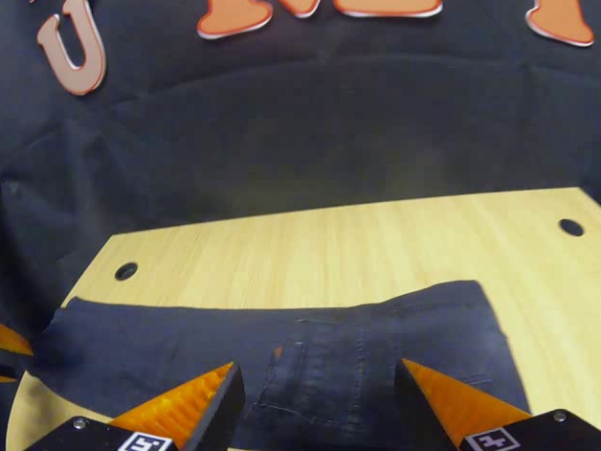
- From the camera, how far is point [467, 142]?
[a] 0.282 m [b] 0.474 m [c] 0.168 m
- [b] 0.474 m
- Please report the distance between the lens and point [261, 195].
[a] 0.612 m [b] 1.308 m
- [a] 0.612 m
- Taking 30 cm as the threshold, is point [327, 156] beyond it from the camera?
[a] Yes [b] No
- [a] Yes
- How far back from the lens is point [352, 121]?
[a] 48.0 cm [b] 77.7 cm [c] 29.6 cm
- [a] 48.0 cm
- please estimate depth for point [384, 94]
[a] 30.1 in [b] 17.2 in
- [b] 17.2 in
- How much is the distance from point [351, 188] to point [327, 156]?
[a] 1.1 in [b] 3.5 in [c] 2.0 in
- [b] 3.5 in
